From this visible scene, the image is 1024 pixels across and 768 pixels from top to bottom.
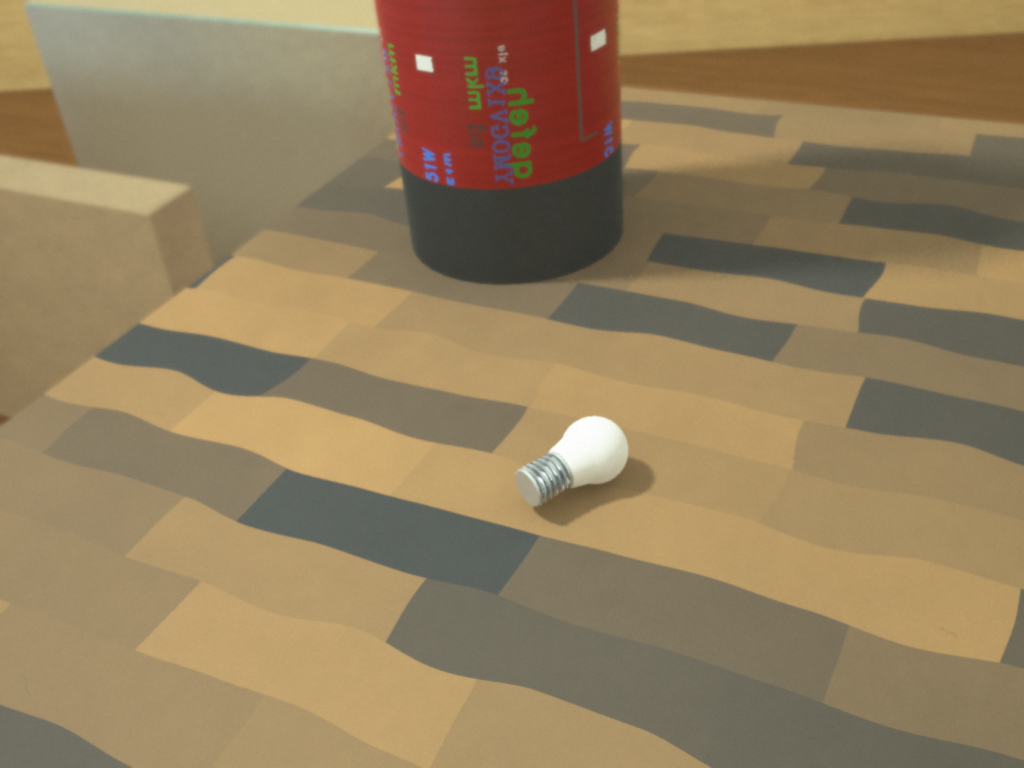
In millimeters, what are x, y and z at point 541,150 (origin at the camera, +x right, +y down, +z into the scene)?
(10, -83, 380)

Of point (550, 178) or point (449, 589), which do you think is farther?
point (550, 178)

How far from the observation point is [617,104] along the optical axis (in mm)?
399

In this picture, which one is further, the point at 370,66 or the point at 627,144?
the point at 370,66

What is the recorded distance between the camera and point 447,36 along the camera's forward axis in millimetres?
357

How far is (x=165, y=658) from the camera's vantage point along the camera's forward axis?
27.3 cm

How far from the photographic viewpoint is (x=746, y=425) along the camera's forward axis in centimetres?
32.9

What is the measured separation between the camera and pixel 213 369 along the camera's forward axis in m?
0.379

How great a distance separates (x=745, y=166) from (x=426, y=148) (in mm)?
161

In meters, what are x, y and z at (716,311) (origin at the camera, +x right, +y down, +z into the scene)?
(0.073, -0.026, 0.383)

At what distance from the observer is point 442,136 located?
0.381m

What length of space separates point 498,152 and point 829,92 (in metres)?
2.708

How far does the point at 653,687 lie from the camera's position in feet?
0.830

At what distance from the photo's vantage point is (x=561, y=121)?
1.236 feet

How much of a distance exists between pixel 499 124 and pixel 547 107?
0.69 inches

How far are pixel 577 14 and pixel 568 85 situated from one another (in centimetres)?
2.4

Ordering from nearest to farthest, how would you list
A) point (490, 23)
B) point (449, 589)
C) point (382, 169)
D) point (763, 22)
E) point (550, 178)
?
point (449, 589) < point (490, 23) < point (550, 178) < point (382, 169) < point (763, 22)
